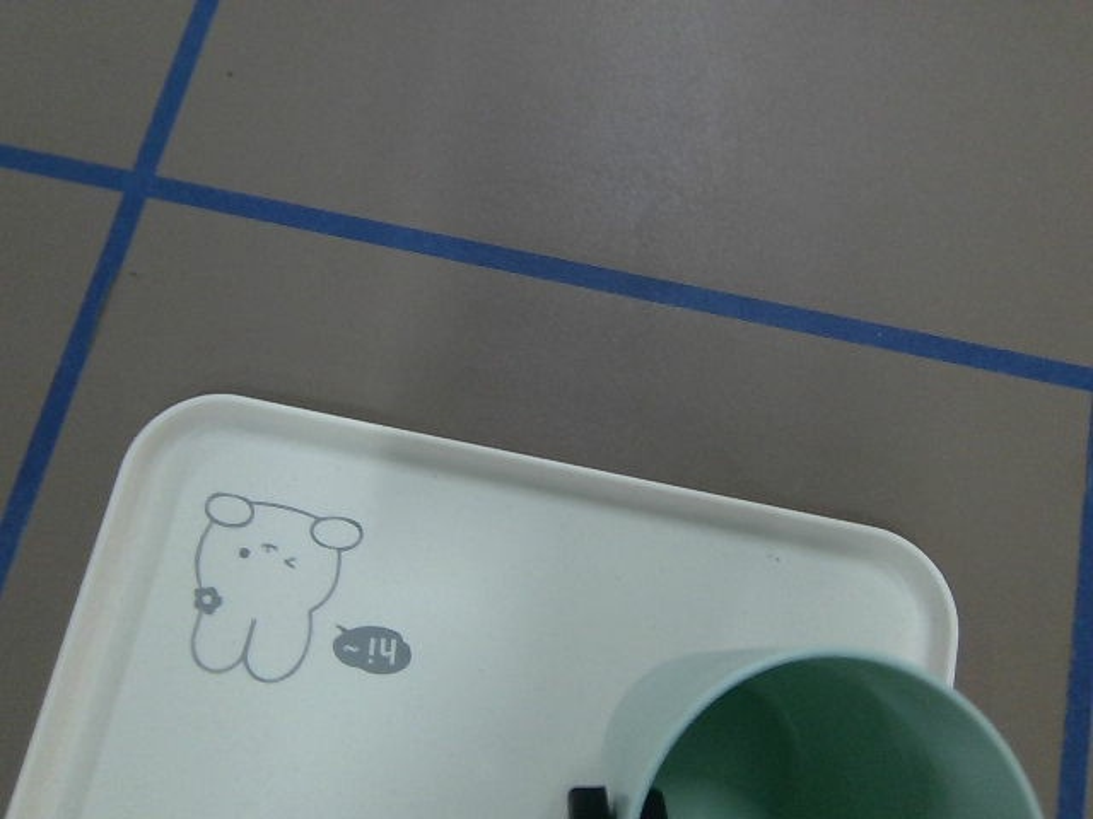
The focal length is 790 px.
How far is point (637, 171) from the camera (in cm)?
32.2
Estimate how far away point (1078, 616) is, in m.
0.288
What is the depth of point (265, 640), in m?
0.278
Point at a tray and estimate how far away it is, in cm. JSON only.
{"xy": [339, 618], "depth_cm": 28.0}
